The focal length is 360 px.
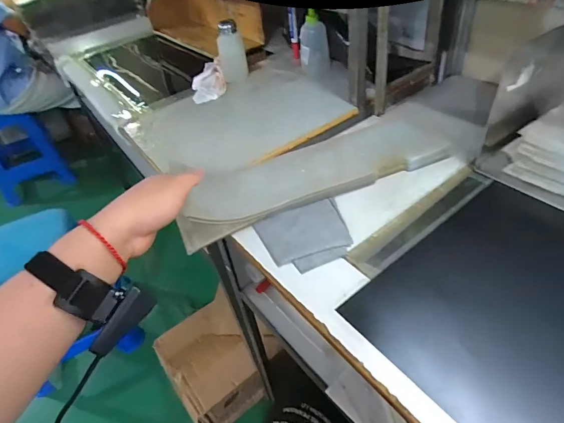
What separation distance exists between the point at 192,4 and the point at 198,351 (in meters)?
1.162

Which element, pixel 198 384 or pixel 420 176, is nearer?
pixel 420 176

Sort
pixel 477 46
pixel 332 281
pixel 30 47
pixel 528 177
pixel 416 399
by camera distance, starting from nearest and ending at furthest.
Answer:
pixel 416 399 < pixel 332 281 < pixel 528 177 < pixel 477 46 < pixel 30 47

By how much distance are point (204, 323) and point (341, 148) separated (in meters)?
0.779

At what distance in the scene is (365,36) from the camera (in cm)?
62.1

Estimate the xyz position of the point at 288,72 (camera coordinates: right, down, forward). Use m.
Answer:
(0.015, -0.345, 0.897)

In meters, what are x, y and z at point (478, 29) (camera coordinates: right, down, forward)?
(0.385, -0.356, 0.708)

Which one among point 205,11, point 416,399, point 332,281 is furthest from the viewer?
point 205,11

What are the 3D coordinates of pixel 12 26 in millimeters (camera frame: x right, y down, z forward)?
(-1289, -887, 1728)

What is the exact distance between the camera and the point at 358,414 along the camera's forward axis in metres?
0.471

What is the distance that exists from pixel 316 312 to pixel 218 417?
0.781 meters

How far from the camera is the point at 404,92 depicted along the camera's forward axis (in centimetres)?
76.5

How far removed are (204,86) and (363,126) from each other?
422mm

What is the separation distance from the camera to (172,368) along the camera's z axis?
3.286ft

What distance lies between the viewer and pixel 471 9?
27.41 inches

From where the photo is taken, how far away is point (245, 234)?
0.477m

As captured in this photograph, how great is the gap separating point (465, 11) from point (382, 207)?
0.484 meters

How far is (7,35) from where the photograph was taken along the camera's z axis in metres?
1.780

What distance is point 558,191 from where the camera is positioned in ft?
1.582

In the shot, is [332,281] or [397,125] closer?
[332,281]

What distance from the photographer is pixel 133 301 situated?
346 millimetres

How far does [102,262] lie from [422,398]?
1.019ft
